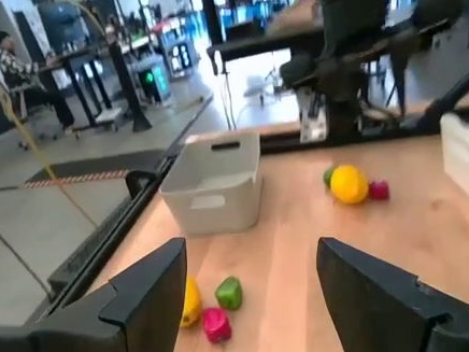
Let me know the depth of the green pepper seen at (229, 291). That's 39.1 centimetres.
Does the yellow fruit seen at (349, 186) measure wider than 3 centimetres across? Yes or no? Yes
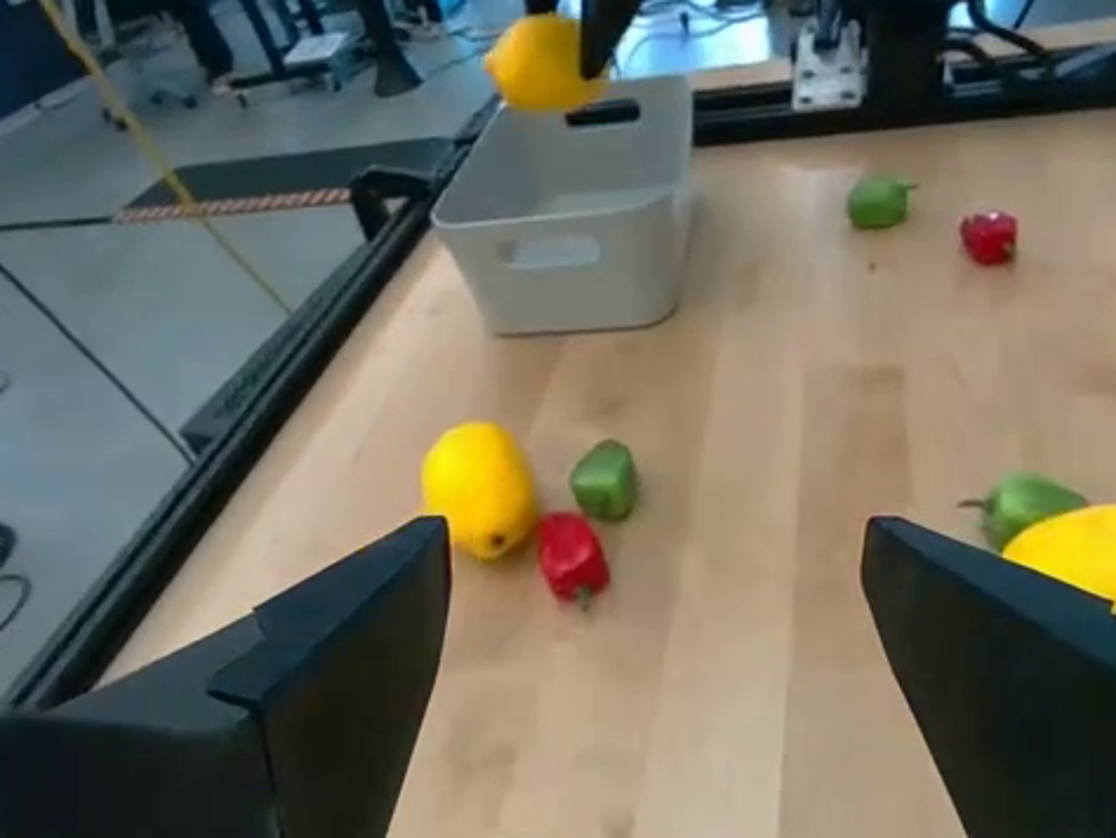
Let me know the depth of the red pepper seen at (573, 563). That's 31.3 centimetres.
Does the red pepper seen at (573, 563) measure wider than 1.2 centimetres across? Yes or no? Yes
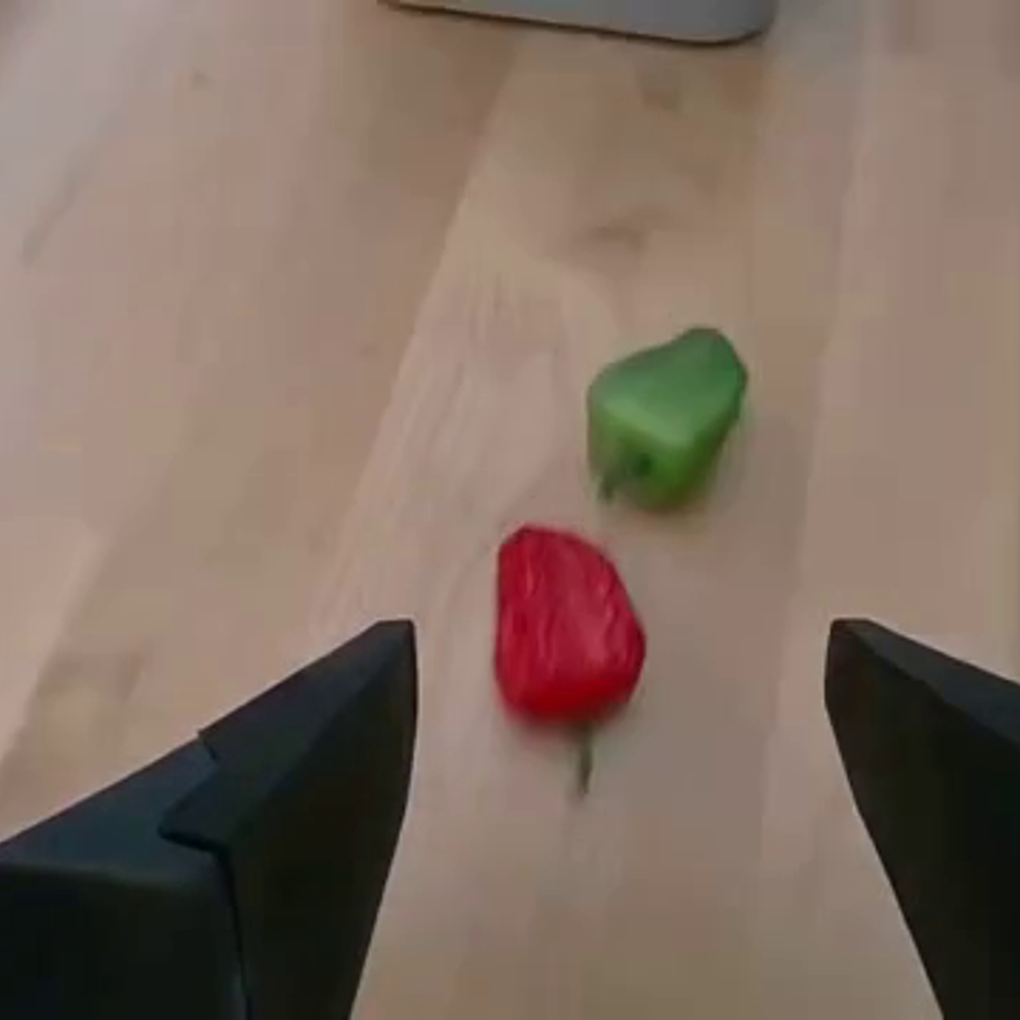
Let me know the depth of the green pepper seen at (664, 400). That's 17.9 centimetres.
